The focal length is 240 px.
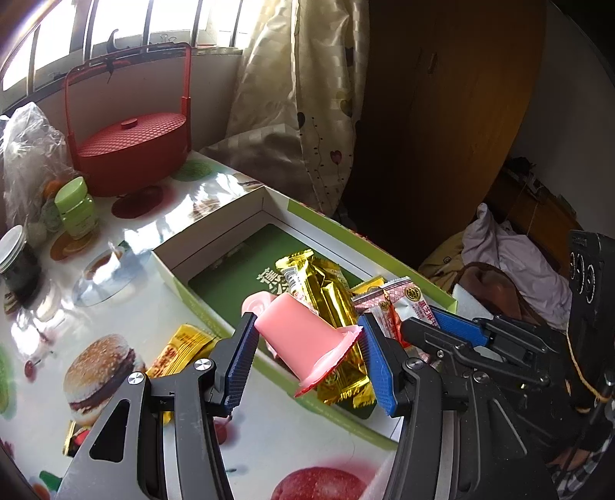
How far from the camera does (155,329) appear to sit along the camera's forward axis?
0.524 feet

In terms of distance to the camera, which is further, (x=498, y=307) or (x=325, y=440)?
(x=498, y=307)

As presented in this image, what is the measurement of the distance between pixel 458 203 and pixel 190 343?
93.7 cm

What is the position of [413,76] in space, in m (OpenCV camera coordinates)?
(0.368, -0.619, 0.562)

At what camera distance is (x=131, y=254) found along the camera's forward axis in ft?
0.66

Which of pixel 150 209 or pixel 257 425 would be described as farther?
pixel 150 209

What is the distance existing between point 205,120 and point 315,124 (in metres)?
0.30

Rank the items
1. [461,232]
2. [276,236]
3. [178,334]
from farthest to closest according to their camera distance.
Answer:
1. [461,232]
2. [276,236]
3. [178,334]

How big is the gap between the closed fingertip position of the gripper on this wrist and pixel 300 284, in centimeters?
6.1

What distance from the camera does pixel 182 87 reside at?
1.339ft

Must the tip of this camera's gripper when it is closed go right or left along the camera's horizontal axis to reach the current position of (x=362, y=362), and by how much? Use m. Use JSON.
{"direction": "right", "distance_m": 0.040}

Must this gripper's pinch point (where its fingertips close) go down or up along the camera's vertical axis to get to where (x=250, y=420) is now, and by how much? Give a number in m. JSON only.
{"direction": "down", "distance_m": 0.077}

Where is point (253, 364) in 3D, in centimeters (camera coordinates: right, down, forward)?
(-3.7, 7.6, 15.5)

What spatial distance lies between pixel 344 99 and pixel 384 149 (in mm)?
329

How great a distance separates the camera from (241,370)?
8.4 cm

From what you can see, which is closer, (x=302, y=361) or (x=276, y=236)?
(x=302, y=361)

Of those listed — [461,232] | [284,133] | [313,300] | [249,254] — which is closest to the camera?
[313,300]

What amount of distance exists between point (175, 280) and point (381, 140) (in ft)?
2.71

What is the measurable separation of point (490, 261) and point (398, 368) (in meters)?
0.94

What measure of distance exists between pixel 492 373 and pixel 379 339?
0.235 feet

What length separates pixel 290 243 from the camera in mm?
251

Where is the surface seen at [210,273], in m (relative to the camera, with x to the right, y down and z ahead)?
(-0.088, 0.014, 0.205)

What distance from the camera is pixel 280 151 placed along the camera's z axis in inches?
21.81

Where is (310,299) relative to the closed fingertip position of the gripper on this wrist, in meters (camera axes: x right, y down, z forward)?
(0.004, -0.002, 0.050)

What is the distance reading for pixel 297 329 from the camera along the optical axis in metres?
0.10

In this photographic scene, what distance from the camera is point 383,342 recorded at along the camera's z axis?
90mm

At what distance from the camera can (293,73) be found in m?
0.46
